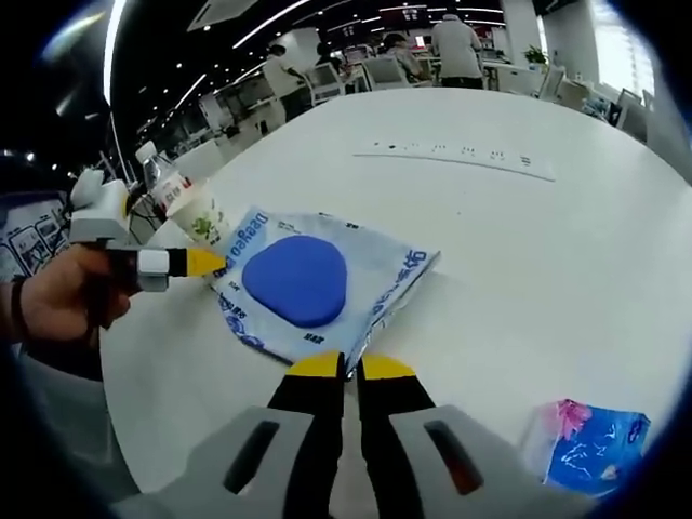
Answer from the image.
the cup @ (205, 229) depth estimate (centimetres) = 22.8
sensor-to-long white strip @ (453, 157) distance (centimetres) = 25.2
the surface at (281, 205) distance to camera (centimetres) = 28.1
the surface at (195, 235) camera depth (centimetres) = 22.8
distance from camera to the surface at (297, 68) (centimetres) = 217.8
Euclidean the surface at (297, 68)–the cup @ (205, 229) (centimetres) = 313.3
the surface at (201, 262) depth value (centimetres) = 17.6
